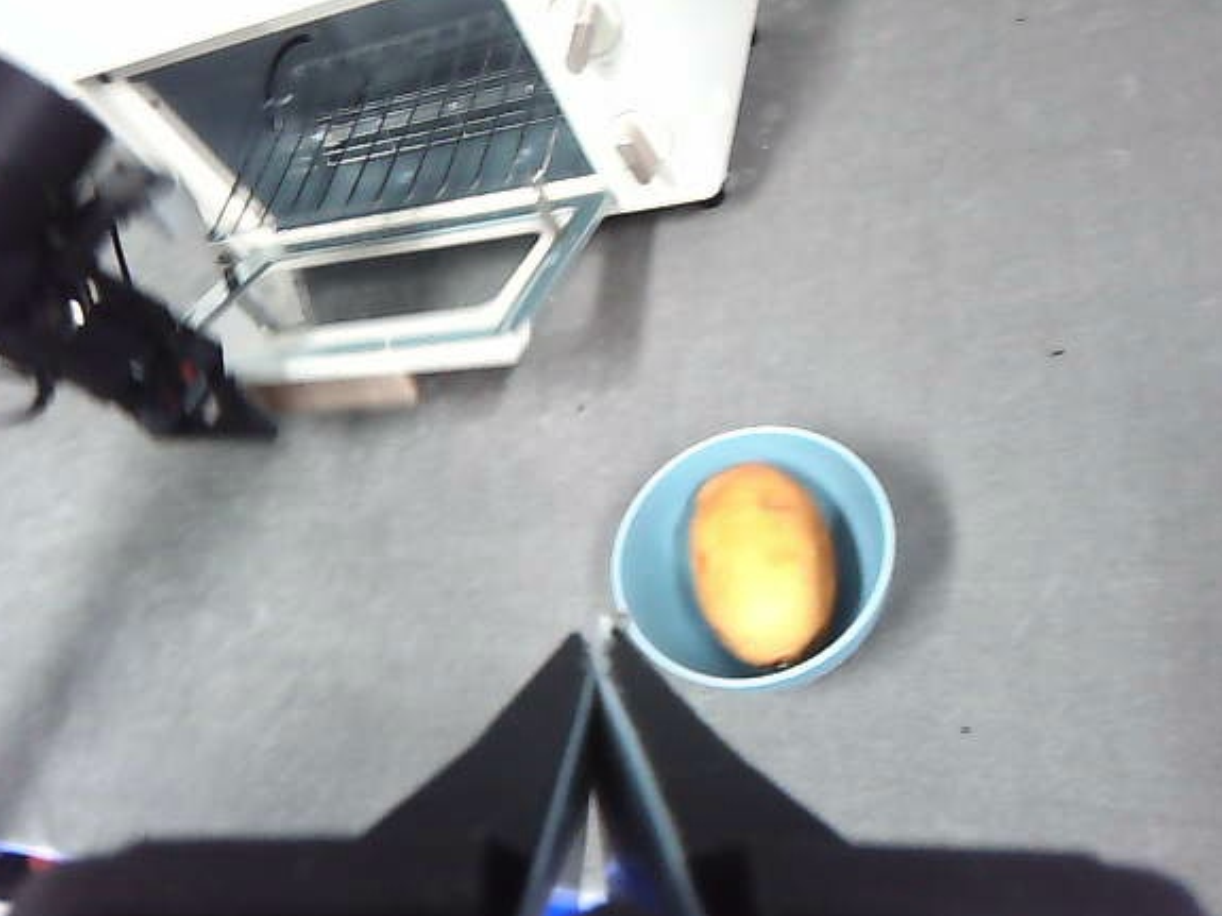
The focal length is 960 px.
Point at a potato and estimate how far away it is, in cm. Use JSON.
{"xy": [764, 560], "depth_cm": 39.0}
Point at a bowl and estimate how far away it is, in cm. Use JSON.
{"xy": [651, 577], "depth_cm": 43.7}
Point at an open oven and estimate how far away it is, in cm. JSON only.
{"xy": [651, 45], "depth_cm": 47.6}
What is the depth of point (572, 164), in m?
0.58
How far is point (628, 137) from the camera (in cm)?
51.3
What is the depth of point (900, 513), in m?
0.44
